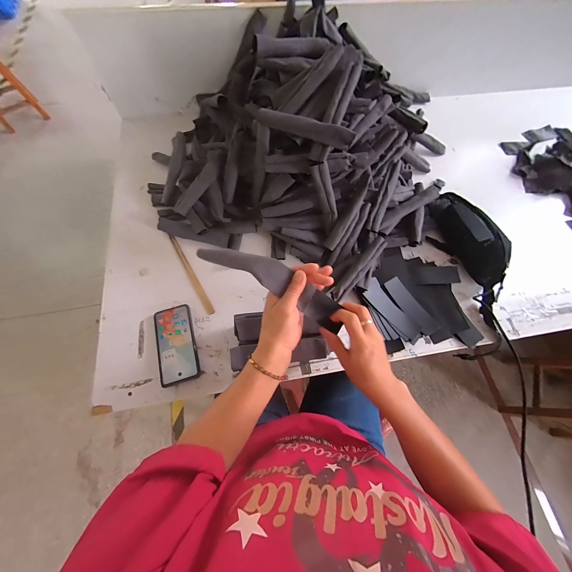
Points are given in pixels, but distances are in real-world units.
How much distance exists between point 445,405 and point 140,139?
1.711 meters

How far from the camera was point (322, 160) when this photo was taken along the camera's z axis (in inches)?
19.02

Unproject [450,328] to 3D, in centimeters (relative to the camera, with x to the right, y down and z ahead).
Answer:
(38.9, 10.0, 57.5)

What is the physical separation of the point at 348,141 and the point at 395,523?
544 mm

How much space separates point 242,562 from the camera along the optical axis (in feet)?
0.614

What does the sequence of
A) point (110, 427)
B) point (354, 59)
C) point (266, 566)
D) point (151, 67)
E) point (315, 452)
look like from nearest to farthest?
point (266, 566) < point (315, 452) < point (354, 59) < point (151, 67) < point (110, 427)

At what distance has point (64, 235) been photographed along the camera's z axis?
1914mm

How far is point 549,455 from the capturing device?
3.915 ft

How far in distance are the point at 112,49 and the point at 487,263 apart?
3.749 feet

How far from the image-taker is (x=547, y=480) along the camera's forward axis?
117.2cm

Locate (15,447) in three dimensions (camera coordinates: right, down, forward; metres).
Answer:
(-1.279, 0.764, 1.151)

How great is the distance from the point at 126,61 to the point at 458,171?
114.1 cm

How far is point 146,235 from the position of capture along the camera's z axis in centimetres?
63.6

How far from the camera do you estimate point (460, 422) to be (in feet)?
3.828

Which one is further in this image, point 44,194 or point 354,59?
point 44,194

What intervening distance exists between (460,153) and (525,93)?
33.2cm

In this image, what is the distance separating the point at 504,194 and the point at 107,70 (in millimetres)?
1268

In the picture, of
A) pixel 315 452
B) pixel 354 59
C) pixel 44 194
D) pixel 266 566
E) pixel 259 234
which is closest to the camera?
pixel 266 566

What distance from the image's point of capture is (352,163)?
0.513 meters

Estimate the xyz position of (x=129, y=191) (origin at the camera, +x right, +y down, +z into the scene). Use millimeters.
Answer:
(-443, -268, 689)

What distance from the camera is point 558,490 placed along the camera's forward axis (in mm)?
1152

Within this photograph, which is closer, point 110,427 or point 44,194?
point 110,427

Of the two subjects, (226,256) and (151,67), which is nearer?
(226,256)
